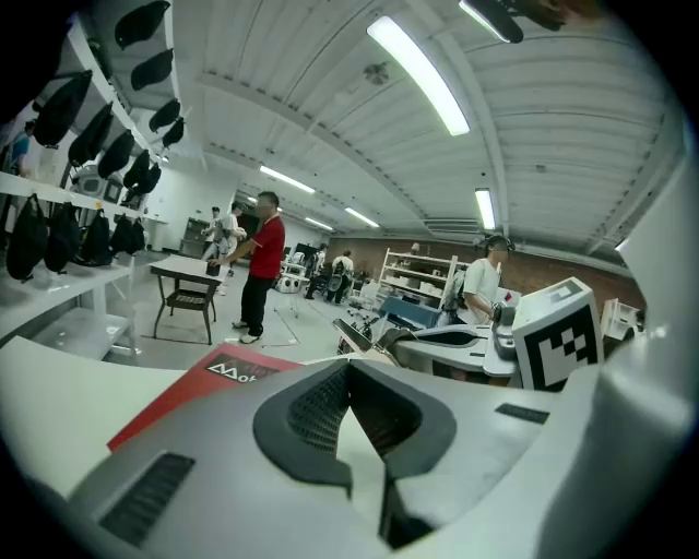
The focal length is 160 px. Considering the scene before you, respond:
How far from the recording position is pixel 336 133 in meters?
1.975

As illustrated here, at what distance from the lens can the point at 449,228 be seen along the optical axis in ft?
11.772

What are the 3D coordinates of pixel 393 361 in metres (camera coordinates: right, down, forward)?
(0.049, 0.087, 0.160)

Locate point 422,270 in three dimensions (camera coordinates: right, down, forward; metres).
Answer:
(2.028, -0.252, 4.275)

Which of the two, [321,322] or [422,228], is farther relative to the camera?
[422,228]

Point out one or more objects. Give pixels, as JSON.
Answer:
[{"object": "clip", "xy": [356, 333]}]

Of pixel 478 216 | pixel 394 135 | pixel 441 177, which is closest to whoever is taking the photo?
pixel 394 135

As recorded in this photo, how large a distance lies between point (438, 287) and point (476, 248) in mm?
1356

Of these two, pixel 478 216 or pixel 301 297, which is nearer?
pixel 478 216

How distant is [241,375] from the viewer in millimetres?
199

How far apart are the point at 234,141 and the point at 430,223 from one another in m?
4.779

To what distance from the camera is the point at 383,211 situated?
14.545ft

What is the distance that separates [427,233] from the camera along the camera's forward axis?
177.90 inches

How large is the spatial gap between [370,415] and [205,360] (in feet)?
0.848

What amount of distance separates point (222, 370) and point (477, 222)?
14.349 ft

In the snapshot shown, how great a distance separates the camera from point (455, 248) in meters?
3.887

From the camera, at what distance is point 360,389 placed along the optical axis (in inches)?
3.58

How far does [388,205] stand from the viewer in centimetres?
402.3
